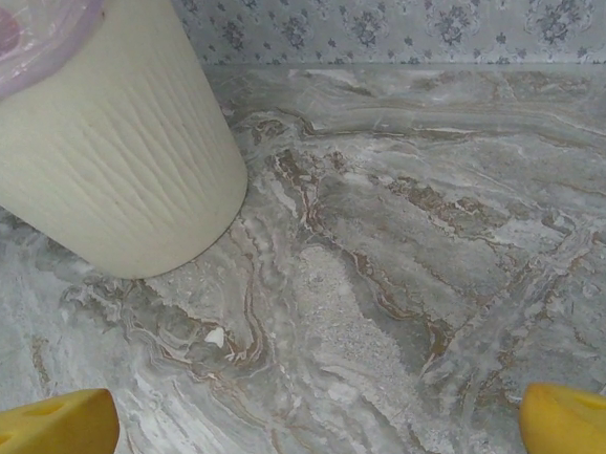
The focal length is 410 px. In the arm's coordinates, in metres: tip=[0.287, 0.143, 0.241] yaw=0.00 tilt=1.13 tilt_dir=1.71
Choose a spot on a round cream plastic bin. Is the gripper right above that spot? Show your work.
Round cream plastic bin: pixel (114, 156)
Going straight down, the gripper lands: below the picture
Gap right in the picture ~ -0.187 m
Gap up in the picture ~ 0.235 m
Picture right, in the arm's axes = (cos(yaw), sin(yaw)) = (cos(0.00), sin(0.00)) = (1.000, 0.000)
Picture up, in the arm's axes = (-sin(yaw), cos(yaw)) = (0.000, 1.000)
Move = gap right * picture right + gap up * picture up = -0.187 * (1.000, 0.000) + 0.235 * (0.000, 1.000) = (-0.187, 0.235) m
New position = tip + move = (0.287, 0.143) + (-0.187, 0.235) = (0.100, 0.378) m
Length of the move = sqrt((-0.187)**2 + 0.235**2) = 0.300 m
Lined up (within 0.02 m)? 0.300 >= 0.02, so no
